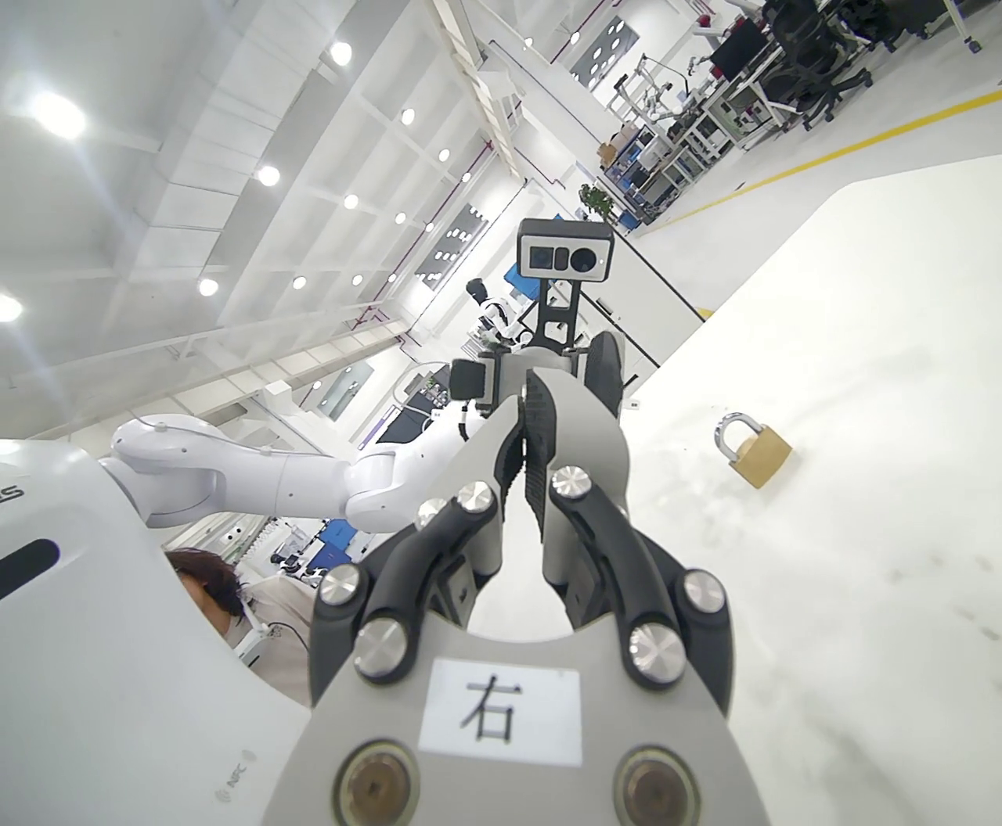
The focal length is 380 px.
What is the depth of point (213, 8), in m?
2.01
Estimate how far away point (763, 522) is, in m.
0.27
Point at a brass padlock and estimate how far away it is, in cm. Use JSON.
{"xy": [763, 451], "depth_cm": 29.4}
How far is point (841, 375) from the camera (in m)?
0.30
